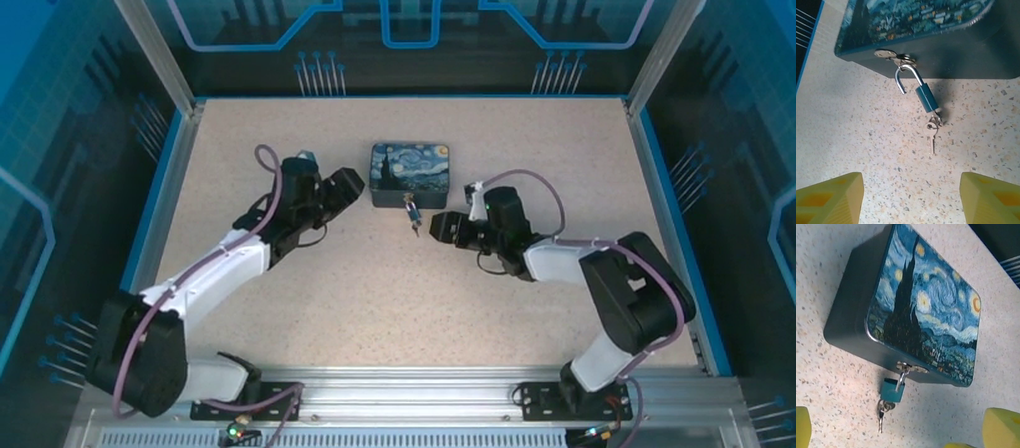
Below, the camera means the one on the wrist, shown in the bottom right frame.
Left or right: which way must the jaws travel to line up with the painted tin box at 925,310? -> Confirmed: right.
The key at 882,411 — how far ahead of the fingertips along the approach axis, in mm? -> Around 145mm forward.
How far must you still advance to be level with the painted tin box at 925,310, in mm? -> It's 163mm.
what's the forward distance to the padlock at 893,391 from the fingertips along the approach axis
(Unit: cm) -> That'd be 14.7cm.
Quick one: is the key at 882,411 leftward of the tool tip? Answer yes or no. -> yes
